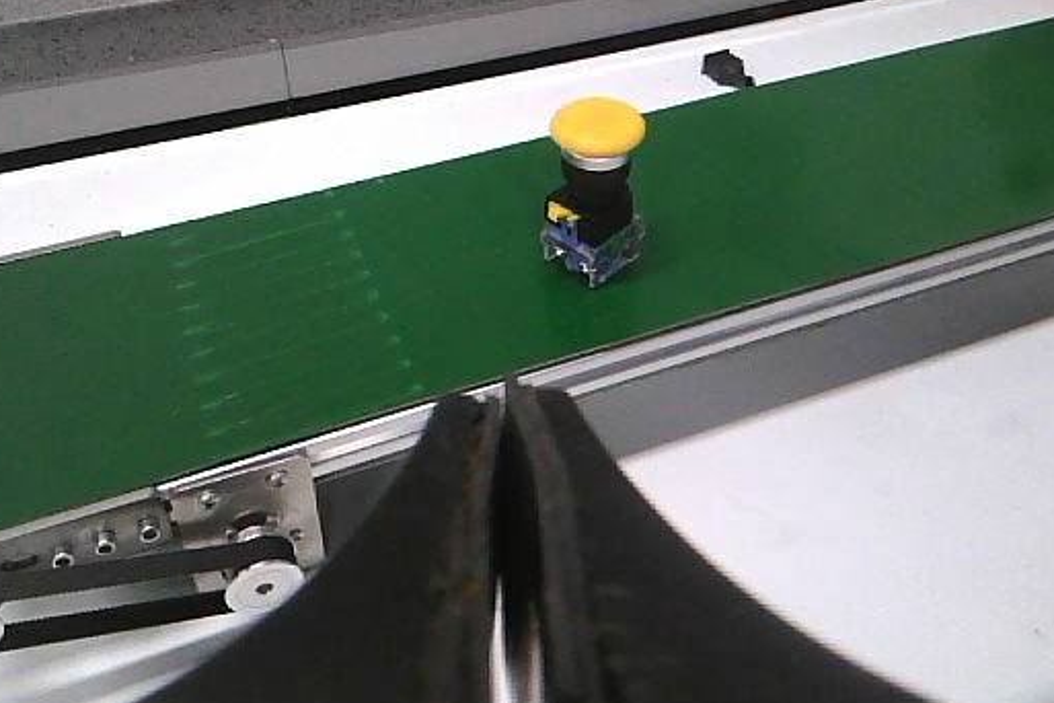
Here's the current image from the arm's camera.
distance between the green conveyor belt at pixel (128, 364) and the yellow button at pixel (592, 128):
20.6 cm
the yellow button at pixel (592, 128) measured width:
3.6 cm
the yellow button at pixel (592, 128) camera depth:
39.7 cm
